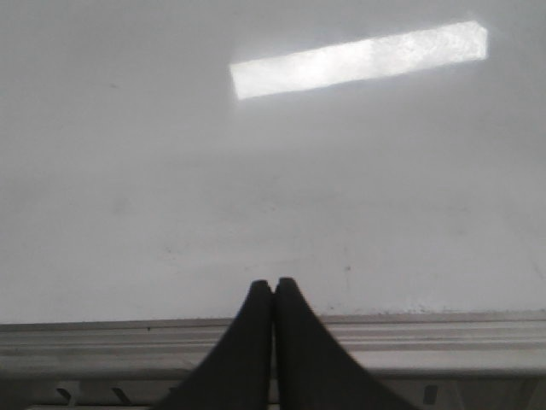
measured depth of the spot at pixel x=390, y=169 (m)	0.181
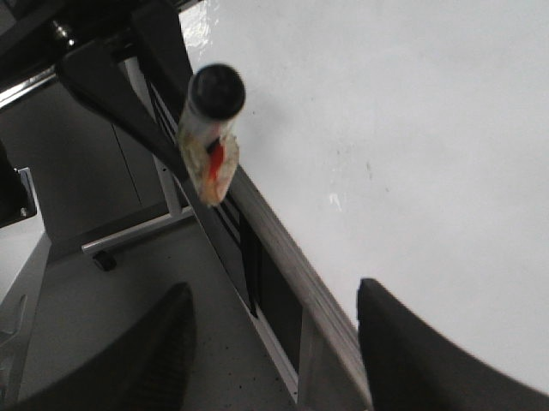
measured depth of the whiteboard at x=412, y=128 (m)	0.255
